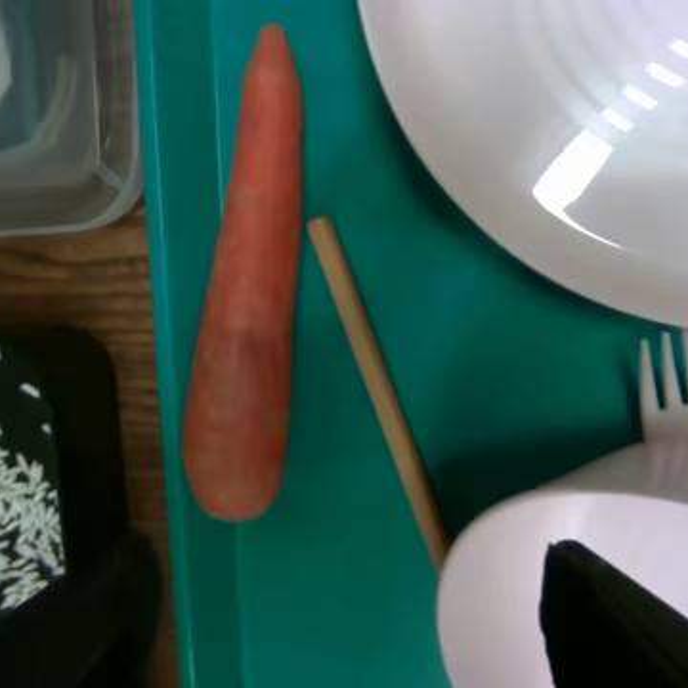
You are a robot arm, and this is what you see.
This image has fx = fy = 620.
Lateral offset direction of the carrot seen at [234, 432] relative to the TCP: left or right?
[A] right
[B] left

[B] left

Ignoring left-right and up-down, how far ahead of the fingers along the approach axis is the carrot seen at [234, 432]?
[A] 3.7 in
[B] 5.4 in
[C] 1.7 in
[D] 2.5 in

[D] 2.5 in

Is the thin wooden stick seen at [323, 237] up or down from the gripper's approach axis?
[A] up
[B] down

[A] up

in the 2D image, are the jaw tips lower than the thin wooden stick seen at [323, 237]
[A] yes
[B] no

[A] yes

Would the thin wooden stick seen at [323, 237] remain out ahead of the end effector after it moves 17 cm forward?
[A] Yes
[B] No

[B] No

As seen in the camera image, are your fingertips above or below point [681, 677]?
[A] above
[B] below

[A] above

